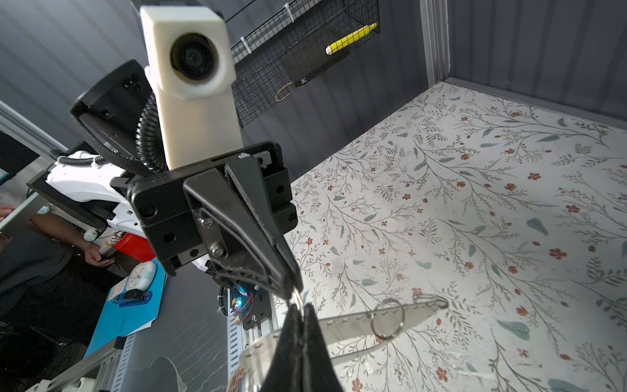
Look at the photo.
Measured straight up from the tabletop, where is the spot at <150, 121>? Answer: 16.1 inches.
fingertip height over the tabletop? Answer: 13.2 inches.
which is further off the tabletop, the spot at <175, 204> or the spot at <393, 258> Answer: The spot at <175, 204>.
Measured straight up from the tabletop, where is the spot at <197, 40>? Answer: 16.8 inches.
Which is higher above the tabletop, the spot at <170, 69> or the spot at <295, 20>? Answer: The spot at <170, 69>.
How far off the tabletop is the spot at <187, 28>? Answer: 17.0 inches.
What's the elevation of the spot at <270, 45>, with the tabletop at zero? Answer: 13.1 inches.
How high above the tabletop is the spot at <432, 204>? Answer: 0.0 inches.
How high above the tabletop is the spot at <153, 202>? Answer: 15.2 inches.
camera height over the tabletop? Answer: 16.8 inches.
